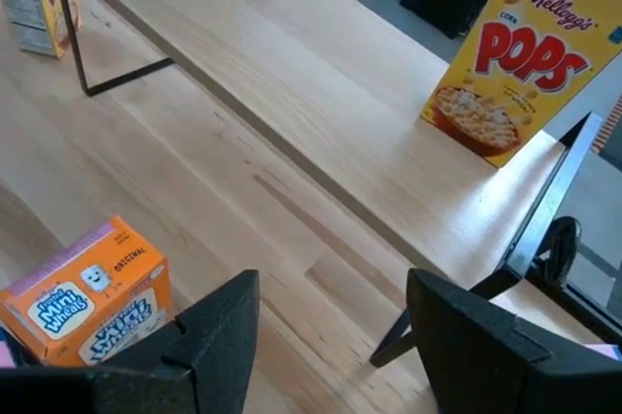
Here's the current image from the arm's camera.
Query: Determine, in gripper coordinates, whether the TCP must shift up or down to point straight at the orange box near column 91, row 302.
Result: Down.
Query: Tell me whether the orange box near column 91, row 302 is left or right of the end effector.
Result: Left.
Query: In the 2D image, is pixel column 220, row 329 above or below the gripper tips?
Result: Below.
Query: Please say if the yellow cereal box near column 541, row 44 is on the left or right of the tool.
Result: Right.
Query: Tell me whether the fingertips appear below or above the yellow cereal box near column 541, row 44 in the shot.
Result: Below.
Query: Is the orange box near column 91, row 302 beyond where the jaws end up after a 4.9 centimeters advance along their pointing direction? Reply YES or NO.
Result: YES.
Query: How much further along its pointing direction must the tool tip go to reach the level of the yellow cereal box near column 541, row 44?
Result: Approx. 14.6 centimeters.
